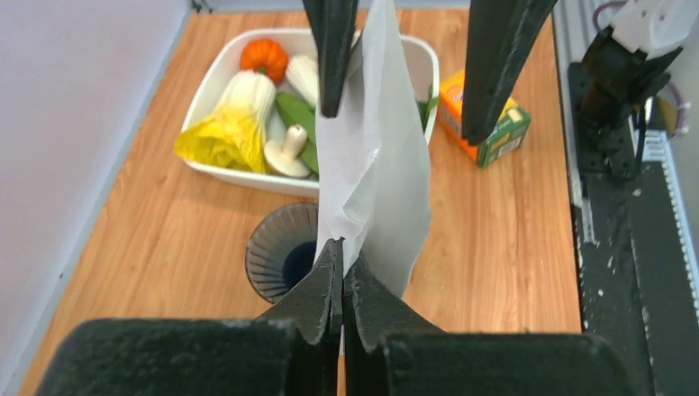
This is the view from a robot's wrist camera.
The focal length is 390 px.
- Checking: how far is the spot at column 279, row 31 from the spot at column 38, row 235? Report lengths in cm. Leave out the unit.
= 48
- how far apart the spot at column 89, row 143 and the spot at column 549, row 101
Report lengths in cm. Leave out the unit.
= 74
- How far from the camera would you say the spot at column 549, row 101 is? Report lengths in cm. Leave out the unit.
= 60
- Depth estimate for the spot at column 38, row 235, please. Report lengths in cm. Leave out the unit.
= 56
